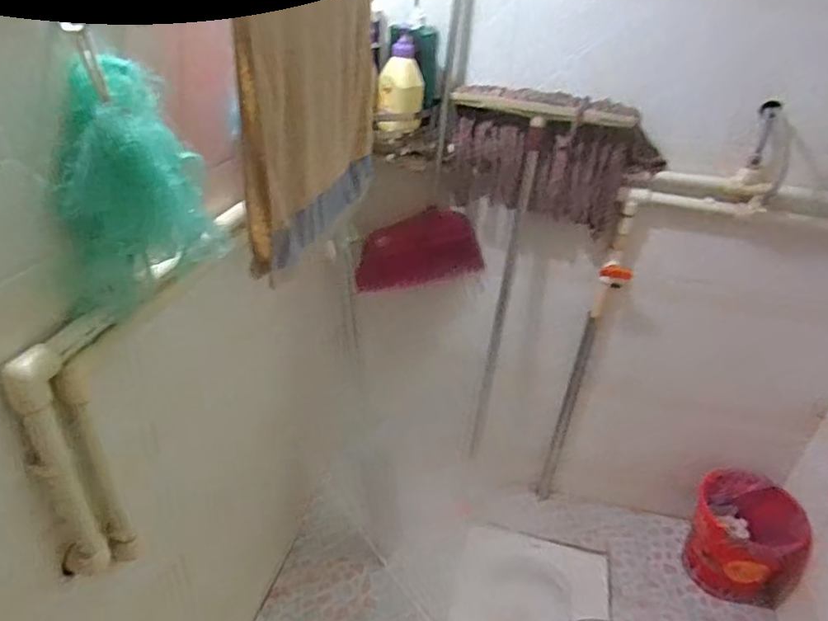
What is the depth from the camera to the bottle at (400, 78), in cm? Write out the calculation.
Edges: (405, 34), (402, 133)
Real span across the view ≈ 19.7 cm
Span in the image = √((405 − 402)² + (133 − 34)²) = 99 px
Focal length ≈ 580 px
Depth = focal length × real span / span in the image = 580 × 19.7 / 99 = 115.4 cm
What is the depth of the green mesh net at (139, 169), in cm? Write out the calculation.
Edges: (76, 58), (137, 305)
Real span across the view ≈ 26.5 cm
Span in the image = √((137 − 76)² + (305 − 58)²) = 254 px
Depth = focal length × real span / span in the image = 580 × 26.5 / 254 = 60.5 cm
